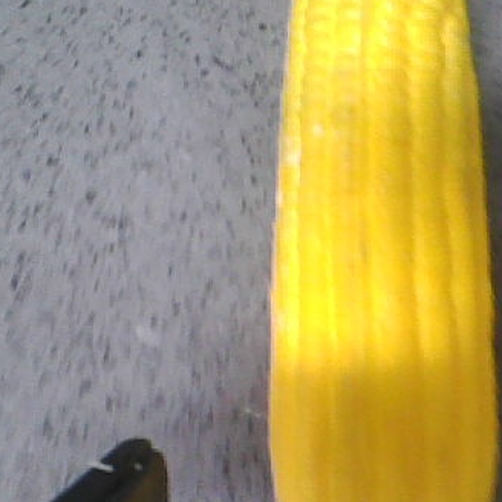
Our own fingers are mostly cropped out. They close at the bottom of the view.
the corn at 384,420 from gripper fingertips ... 4.1 cm
